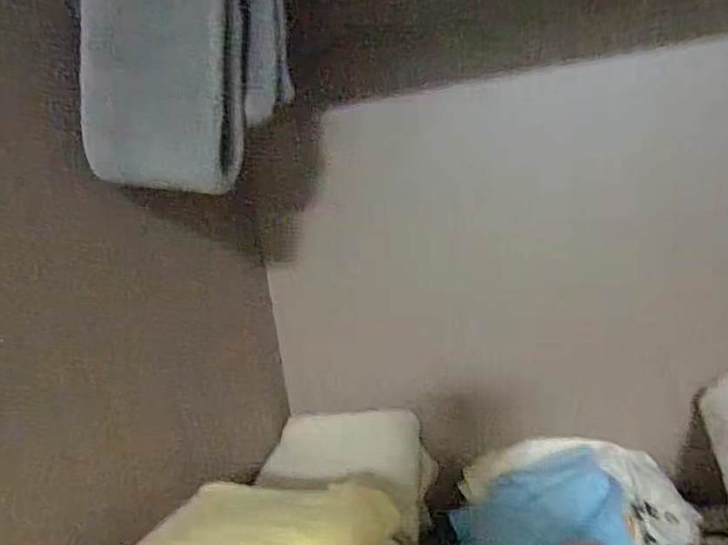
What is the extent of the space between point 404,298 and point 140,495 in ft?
1.70

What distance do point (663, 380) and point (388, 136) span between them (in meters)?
0.53

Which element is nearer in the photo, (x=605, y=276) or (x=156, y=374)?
(x=156, y=374)

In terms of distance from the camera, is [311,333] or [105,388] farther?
[311,333]

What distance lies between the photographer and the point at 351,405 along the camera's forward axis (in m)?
0.89

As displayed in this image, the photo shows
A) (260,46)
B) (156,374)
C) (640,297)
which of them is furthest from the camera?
(640,297)

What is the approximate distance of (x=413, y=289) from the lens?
91.7 centimetres

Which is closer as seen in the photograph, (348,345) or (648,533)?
(648,533)

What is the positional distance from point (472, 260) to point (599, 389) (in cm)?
27.9

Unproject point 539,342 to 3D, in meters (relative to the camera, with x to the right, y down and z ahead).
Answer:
(0.280, 0.113, 0.889)

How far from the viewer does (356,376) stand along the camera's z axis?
0.89m

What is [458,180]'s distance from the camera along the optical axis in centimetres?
88.7

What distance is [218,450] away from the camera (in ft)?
2.02

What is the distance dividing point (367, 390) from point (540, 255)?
348 mm

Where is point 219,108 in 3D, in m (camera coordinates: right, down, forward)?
(-0.115, -0.129, 0.451)

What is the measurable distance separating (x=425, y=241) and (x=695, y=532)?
0.54 meters

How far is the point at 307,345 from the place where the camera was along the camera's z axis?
847 mm

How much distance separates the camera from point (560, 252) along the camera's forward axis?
0.87 m

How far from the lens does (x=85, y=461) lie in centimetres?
47.3

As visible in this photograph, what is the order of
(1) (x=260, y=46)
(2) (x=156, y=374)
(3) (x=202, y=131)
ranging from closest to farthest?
(3) (x=202, y=131) → (1) (x=260, y=46) → (2) (x=156, y=374)

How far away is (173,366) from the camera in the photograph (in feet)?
1.87

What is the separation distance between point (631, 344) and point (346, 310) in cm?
42.6

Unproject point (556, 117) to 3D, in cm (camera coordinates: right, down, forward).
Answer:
(27.9, -22.3, 83.0)
